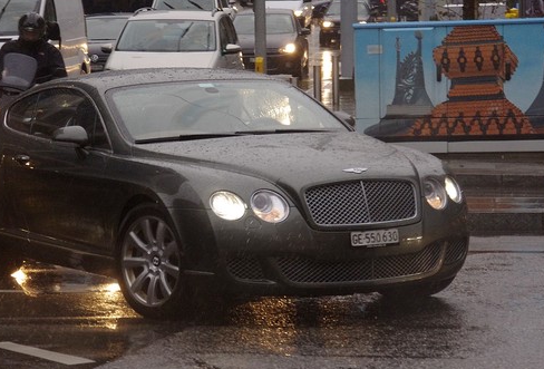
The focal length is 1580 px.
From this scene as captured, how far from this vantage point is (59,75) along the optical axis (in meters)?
14.9

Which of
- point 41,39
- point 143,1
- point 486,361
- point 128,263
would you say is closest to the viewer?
point 486,361

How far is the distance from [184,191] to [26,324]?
1138mm

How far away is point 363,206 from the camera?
27.9ft

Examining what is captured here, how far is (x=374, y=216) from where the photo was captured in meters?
8.52

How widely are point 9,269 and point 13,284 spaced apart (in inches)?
16.1

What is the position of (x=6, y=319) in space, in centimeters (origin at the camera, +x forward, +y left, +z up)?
(882, 148, -75)

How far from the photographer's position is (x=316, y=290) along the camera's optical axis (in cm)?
842

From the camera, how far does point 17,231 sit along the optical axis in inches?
396

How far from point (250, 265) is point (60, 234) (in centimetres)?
168

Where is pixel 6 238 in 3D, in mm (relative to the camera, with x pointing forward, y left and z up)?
(10190, 1713, -345)

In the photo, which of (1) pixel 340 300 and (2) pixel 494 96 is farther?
(2) pixel 494 96

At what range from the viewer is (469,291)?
9551 mm

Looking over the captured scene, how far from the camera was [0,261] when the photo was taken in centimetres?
1043

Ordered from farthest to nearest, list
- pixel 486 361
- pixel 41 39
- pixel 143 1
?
pixel 143 1 → pixel 41 39 → pixel 486 361

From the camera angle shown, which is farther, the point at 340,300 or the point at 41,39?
the point at 41,39

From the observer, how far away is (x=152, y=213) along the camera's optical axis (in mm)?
8735

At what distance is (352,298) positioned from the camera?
9.32 m

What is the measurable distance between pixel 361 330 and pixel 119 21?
26.1 metres

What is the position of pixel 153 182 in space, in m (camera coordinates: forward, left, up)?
(8.74, 0.66, 0.01)

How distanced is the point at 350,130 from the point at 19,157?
2115mm

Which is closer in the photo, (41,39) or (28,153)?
(28,153)

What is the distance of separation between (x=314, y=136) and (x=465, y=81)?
22.8 feet
